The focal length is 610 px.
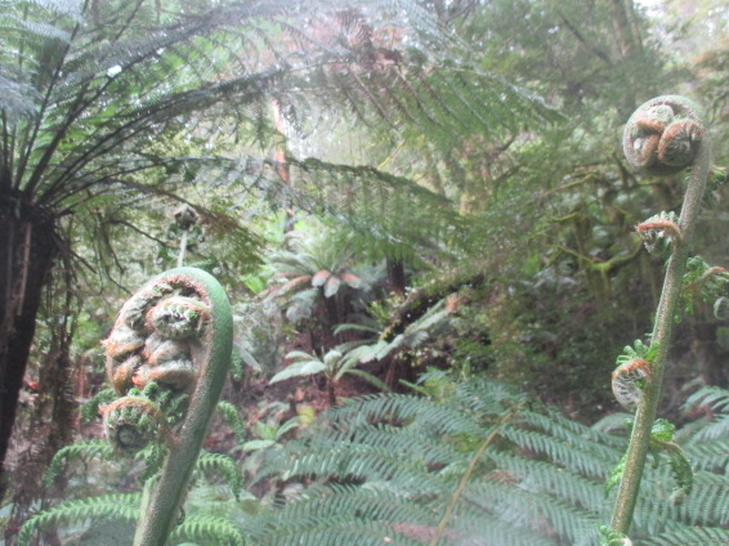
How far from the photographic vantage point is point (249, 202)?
188cm

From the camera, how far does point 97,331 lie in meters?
1.81

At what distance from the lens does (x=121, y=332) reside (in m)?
0.48

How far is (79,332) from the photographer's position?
5.45 feet

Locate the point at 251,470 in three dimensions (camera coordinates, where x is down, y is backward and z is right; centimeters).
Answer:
(94, -289, -53)

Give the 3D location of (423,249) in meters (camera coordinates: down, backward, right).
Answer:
(-0.09, -2.27, 0.22)

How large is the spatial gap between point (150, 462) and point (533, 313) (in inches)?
80.1

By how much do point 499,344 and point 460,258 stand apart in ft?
1.21

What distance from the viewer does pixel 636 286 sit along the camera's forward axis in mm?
1989

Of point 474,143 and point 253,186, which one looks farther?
point 474,143

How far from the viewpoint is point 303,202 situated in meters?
1.59

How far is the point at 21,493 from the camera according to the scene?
120 centimetres

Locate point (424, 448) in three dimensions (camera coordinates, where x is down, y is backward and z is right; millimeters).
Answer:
(355, -1222, 121)

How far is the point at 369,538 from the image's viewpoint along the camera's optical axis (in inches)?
40.0

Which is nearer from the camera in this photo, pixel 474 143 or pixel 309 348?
pixel 474 143

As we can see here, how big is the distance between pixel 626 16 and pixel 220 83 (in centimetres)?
177

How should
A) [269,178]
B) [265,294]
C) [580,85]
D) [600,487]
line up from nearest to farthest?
[600,487] < [269,178] < [580,85] < [265,294]

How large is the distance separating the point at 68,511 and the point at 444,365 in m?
2.44

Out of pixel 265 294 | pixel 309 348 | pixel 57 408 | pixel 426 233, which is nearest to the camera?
pixel 57 408

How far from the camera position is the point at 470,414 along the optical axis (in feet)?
4.43

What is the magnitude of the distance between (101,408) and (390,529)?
71 centimetres

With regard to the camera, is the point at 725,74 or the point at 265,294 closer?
the point at 725,74

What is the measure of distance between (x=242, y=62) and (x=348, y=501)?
1.17 meters
